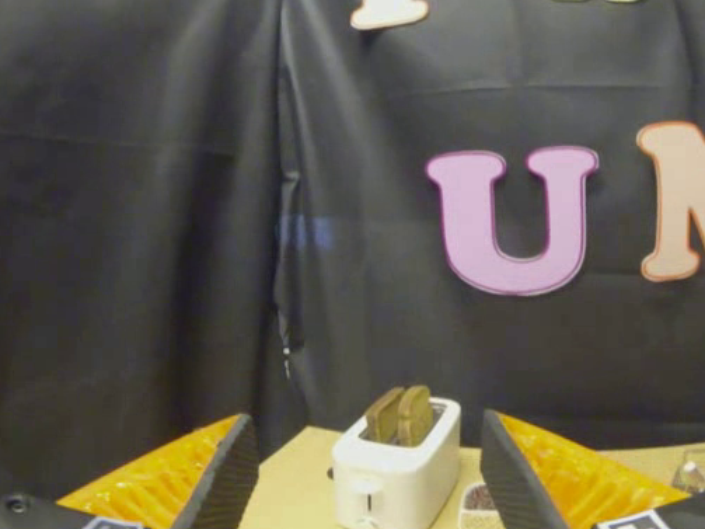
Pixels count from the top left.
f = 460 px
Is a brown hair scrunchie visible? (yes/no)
No.
Point to the white toaster, then give the depth in cm.
<395, 483>, 46.9 centimeters
Guess how far the spot at pixel <86, 385> is from the lens. (in cm)
60.2 centimeters.
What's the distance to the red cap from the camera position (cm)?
Red cap not found.
What depth does the camera see the spot at pixel <467, 223> at (cm)?
84.0 centimeters.
